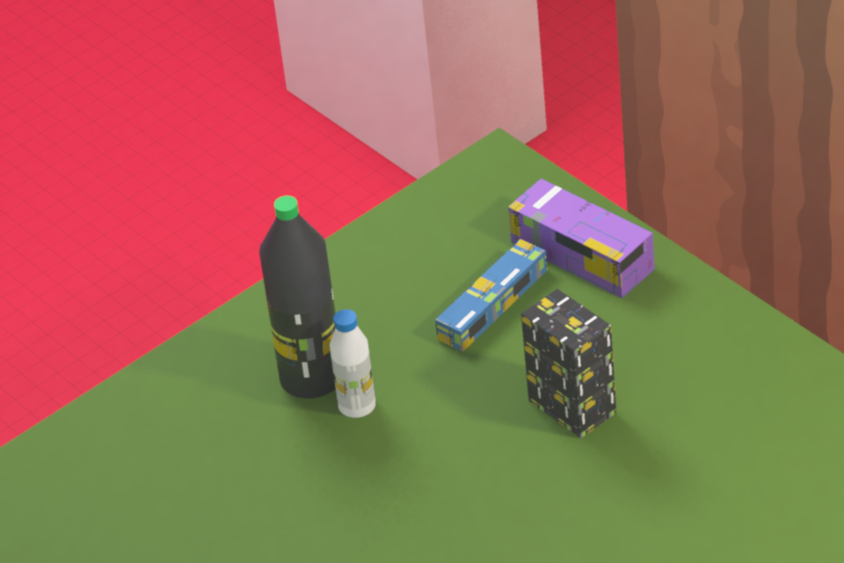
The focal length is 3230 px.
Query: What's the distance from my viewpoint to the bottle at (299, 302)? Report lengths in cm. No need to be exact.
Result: Approximately 422 cm
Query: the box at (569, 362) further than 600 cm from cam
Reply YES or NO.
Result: NO
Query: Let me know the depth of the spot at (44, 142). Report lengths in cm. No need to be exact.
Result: Approximately 599 cm
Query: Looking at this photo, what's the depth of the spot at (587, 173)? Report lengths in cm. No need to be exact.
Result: Approximately 580 cm
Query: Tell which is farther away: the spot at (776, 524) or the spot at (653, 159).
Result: The spot at (653, 159)
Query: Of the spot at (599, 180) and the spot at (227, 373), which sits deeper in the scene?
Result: The spot at (599, 180)
